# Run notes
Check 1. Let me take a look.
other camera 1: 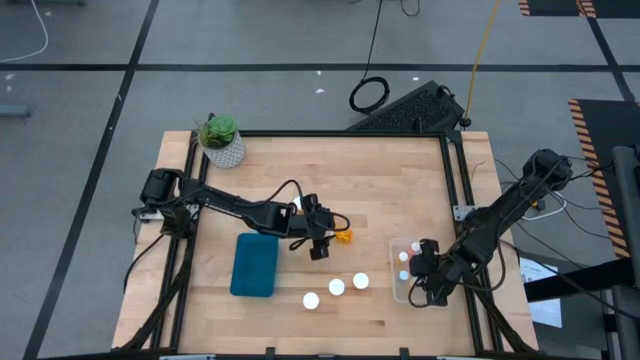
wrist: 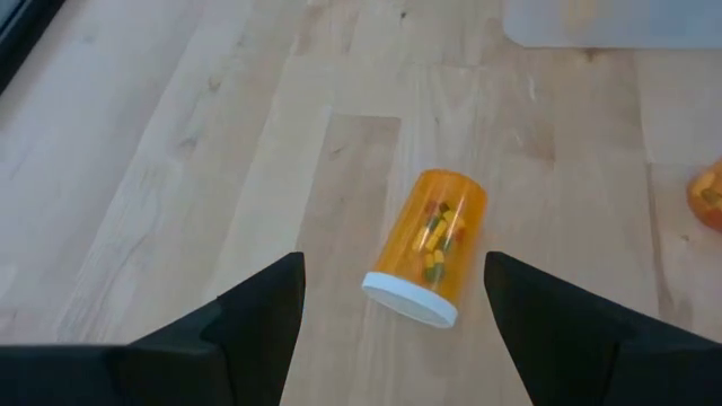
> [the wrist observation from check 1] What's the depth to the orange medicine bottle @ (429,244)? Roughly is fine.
17 cm
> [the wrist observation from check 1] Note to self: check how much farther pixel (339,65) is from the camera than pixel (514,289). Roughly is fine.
17 cm
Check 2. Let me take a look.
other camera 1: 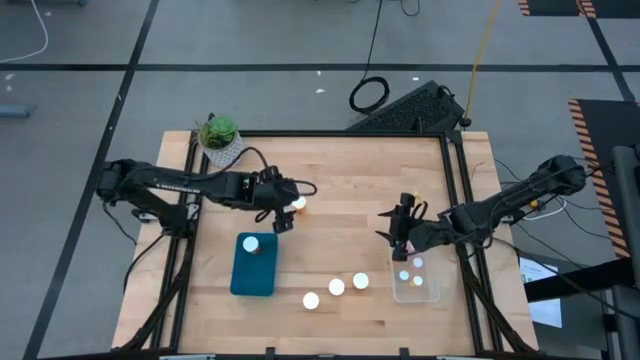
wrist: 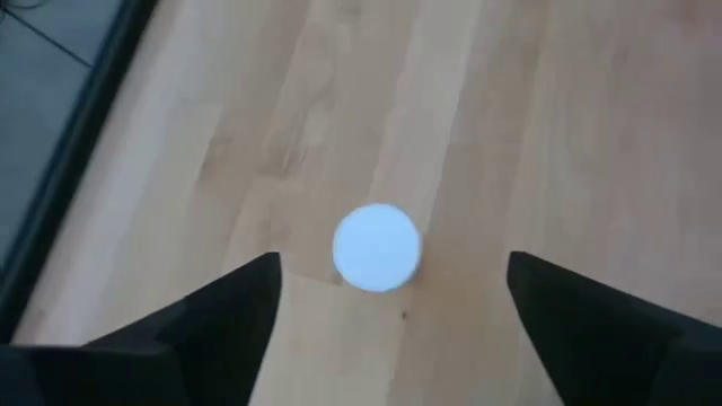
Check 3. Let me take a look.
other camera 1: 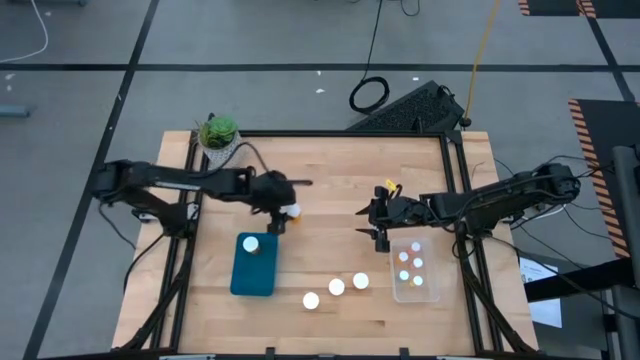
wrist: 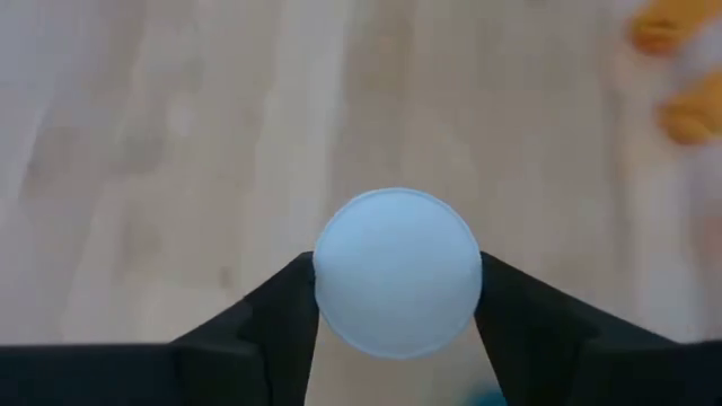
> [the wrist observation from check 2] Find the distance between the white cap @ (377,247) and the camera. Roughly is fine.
18 cm
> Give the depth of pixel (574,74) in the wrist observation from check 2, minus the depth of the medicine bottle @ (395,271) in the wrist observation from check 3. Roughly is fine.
15 cm
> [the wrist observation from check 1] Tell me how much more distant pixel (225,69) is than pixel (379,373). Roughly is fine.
10 cm
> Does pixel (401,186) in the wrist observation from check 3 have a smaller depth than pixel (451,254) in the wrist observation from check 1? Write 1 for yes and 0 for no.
0
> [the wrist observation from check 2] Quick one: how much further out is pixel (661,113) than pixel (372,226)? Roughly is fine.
5 cm
